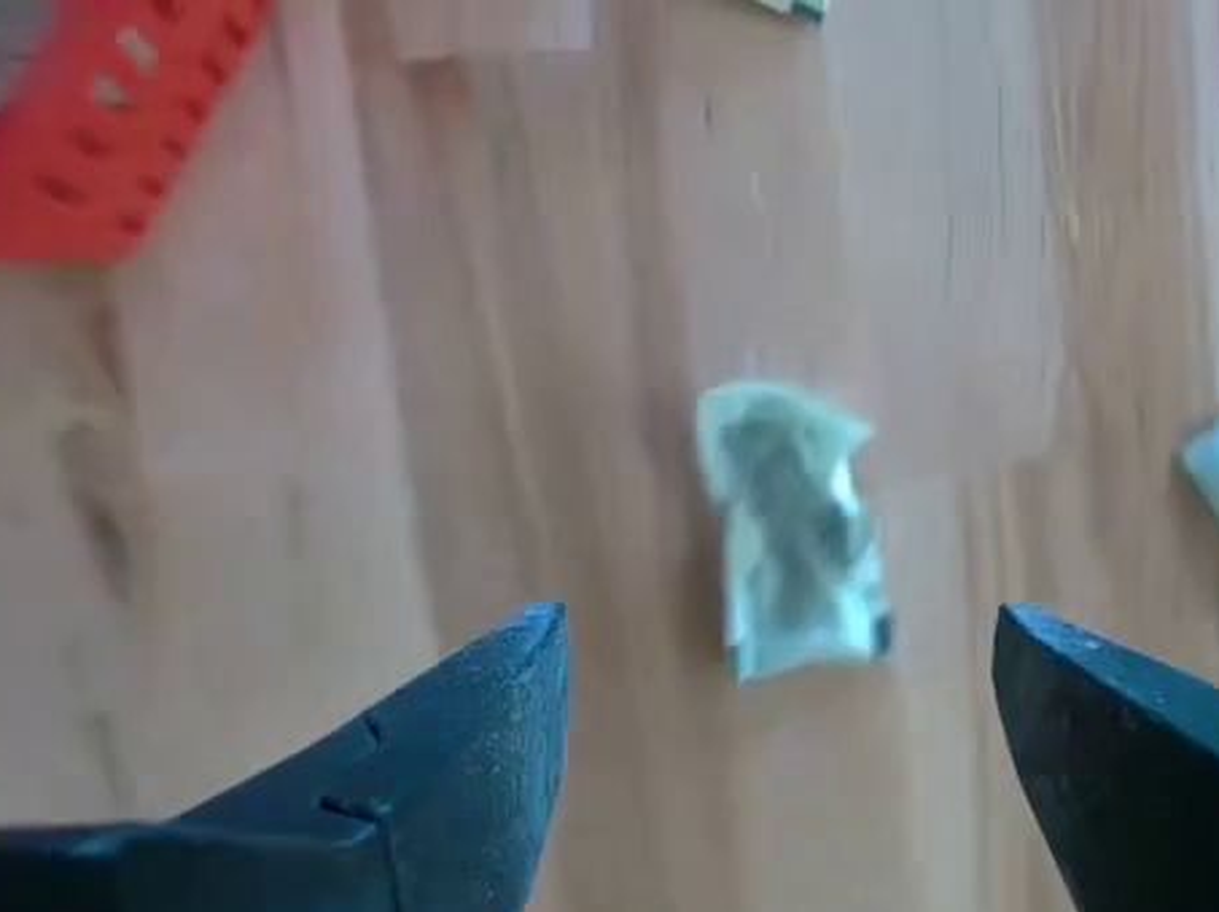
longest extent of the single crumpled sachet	55 millimeters.
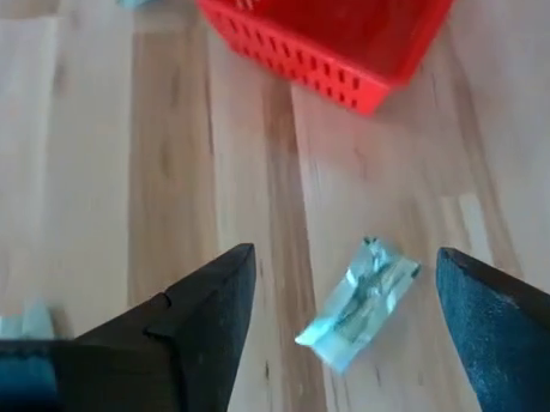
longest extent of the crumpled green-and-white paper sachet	62 millimeters.
